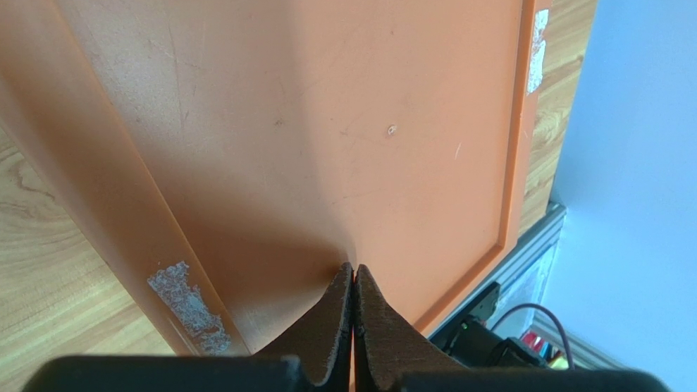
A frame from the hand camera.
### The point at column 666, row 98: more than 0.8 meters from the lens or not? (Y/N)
N

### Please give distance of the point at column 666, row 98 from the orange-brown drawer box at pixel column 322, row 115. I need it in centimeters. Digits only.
62.8

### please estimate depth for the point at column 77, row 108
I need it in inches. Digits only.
2.9

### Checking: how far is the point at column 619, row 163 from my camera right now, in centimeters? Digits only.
65.9

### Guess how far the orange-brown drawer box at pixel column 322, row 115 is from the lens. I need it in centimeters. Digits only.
11.7

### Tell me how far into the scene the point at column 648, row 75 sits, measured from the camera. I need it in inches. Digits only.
22.9

